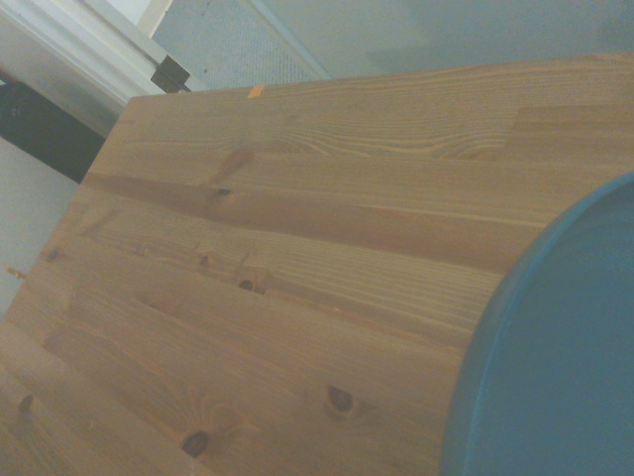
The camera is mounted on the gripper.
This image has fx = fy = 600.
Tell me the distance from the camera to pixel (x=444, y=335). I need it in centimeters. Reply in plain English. Pixel (x=444, y=335) has a depth from the camera of 38 cm.
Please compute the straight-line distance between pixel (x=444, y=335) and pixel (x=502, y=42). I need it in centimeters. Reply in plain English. Straight-line distance, pixel (x=444, y=335) to pixel (x=502, y=42): 66 cm.
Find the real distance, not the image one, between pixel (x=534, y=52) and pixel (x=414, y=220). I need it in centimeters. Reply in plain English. Taking depth into account, pixel (x=534, y=52) and pixel (x=414, y=220) are 58 cm apart.
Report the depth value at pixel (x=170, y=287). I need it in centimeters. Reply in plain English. Judging by eye, pixel (x=170, y=287) is 60 cm from the camera.
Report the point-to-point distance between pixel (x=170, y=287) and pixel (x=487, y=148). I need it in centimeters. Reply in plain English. The straight-line distance between pixel (x=170, y=287) and pixel (x=487, y=148) is 34 cm.
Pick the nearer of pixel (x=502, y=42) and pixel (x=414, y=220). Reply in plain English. Comparing pixel (x=502, y=42) and pixel (x=414, y=220), the smaller distance from the camera belongs to pixel (x=414, y=220).
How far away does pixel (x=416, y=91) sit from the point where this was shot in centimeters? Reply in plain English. The camera sees pixel (x=416, y=91) at a depth of 50 cm.
